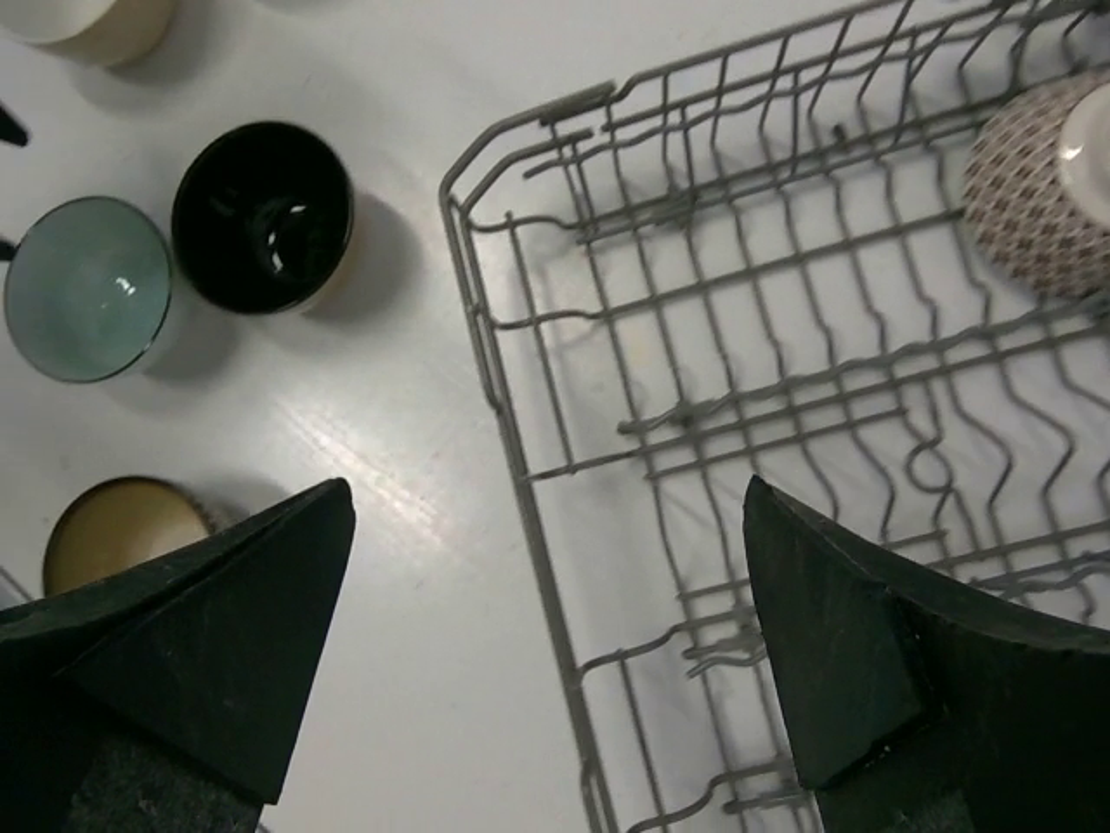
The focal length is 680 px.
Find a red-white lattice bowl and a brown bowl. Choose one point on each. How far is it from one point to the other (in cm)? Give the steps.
Red-white lattice bowl: at (1041, 183), depth ≈ 32.7 cm
Brown bowl: at (113, 530), depth ≈ 41.0 cm
Gap across the image ≈ 53.8 cm
Depth gap = 41.0 − 32.7 = 8.3 cm
Straight-line distance = √(gap across the image² + depth gap²) = √(53.8² + 8.3²) = 54.4 cm
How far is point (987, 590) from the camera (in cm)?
36.2
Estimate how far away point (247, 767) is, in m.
0.103
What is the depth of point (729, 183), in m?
0.404
